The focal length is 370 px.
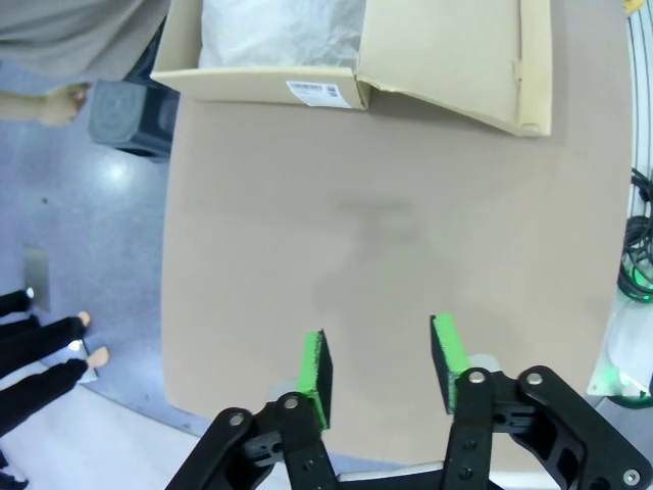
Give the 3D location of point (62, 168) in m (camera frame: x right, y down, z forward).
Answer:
(-1.448, -0.448, 1.611)

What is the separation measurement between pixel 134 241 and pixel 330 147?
145.4 centimetres

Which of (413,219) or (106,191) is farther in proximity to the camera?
(106,191)

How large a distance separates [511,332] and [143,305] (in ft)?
5.331

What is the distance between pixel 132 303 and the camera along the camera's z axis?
1607mm

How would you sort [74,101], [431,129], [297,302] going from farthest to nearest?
[74,101]
[297,302]
[431,129]

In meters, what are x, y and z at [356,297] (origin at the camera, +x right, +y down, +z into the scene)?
(0.032, 0.054, 0.435)

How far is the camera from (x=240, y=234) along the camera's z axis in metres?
0.450

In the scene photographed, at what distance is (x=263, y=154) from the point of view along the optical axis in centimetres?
43.3

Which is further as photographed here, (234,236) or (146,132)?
(146,132)

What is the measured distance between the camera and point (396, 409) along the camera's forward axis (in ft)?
1.459

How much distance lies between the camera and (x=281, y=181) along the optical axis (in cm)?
43.3

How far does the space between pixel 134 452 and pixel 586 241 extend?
2.318 metres

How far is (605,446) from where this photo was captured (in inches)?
2.42

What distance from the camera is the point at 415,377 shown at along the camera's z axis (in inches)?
17.13

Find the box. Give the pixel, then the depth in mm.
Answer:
(265, 84), 339 mm

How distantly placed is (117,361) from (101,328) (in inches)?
7.83

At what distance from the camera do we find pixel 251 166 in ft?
1.436
